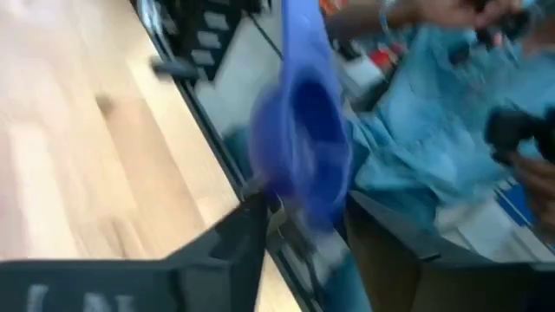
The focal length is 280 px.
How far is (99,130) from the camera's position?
0.255m

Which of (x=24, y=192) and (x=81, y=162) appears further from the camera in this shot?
(x=81, y=162)

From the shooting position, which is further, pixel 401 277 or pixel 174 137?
pixel 174 137

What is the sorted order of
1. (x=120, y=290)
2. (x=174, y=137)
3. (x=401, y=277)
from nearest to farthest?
(x=120, y=290)
(x=401, y=277)
(x=174, y=137)

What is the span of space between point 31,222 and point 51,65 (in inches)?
6.73

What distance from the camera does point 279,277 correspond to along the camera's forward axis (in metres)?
0.251

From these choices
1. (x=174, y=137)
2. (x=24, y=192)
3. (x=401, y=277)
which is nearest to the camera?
(x=401, y=277)

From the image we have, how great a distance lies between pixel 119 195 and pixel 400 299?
22.6 centimetres

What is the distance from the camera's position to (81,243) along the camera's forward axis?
7.61 inches

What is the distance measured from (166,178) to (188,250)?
0.212 meters

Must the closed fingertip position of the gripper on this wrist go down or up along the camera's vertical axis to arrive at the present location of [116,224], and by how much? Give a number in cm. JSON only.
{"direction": "down", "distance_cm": 3.1}

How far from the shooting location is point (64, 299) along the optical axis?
0.037 m

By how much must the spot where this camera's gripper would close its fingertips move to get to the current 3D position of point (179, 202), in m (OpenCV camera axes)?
(-0.100, 0.019, 0.139)

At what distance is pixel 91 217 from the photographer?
20.7 centimetres

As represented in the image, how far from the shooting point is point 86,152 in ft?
0.775

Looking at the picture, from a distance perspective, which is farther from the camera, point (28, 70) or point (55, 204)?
point (28, 70)

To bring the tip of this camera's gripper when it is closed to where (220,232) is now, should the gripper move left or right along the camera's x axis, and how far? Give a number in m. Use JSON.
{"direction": "left", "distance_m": 0.025}

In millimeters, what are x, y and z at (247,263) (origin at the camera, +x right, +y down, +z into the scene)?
(-8, 27, 72)

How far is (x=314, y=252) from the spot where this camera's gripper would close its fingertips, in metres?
0.149

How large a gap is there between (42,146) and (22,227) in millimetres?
71

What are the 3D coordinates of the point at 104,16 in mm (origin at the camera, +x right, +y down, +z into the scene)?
(-227, -185, 360)

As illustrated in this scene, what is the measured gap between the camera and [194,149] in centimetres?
29.6

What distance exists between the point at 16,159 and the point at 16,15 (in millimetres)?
190

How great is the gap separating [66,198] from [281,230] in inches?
6.70

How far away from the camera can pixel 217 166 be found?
0.296 m

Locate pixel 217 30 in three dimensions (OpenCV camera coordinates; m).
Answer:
(-0.127, -0.260, 0.566)

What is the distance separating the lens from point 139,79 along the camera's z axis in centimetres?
32.1
